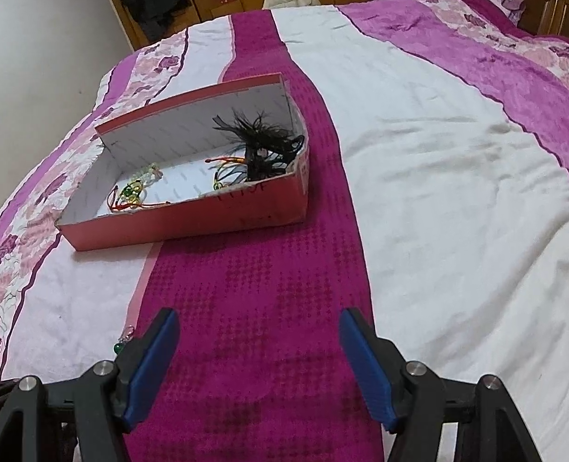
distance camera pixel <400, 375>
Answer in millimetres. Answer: 72
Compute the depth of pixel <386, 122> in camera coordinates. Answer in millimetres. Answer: 306
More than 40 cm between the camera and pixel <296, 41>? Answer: Yes
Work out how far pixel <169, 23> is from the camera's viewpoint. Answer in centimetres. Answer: 224.7
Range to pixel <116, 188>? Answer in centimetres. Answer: 34.3
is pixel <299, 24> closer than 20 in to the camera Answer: No
